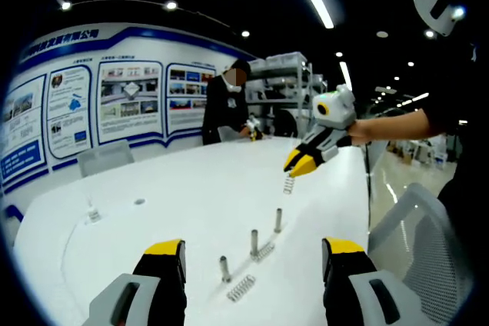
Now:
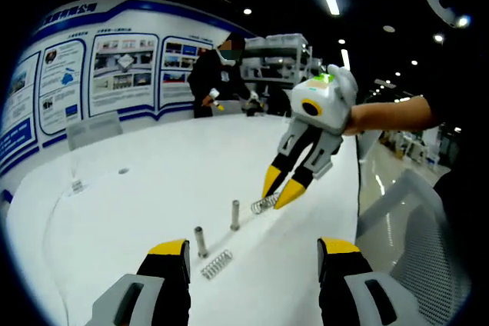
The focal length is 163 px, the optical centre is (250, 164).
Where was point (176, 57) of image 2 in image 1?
[181, 84]
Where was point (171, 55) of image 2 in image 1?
[175, 82]
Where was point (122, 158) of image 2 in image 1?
[137, 188]
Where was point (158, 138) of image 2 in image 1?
[171, 167]
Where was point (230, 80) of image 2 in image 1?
[237, 106]
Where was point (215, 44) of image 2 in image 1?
[218, 70]
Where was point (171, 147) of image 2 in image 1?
[184, 176]
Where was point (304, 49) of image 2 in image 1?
[304, 67]
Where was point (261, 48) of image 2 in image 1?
[263, 70]
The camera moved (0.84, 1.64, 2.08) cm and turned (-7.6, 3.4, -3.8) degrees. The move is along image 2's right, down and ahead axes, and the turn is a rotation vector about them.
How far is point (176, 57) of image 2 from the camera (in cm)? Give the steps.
Match in image 1: (181, 84)
Lens distortion: too large to triangulate
Depth by eye ≈ 180.8 cm
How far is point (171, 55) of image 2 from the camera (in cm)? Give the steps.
Match in image 1: (175, 82)
Lens distortion: too large to triangulate
Depth by eye ≈ 172.9 cm
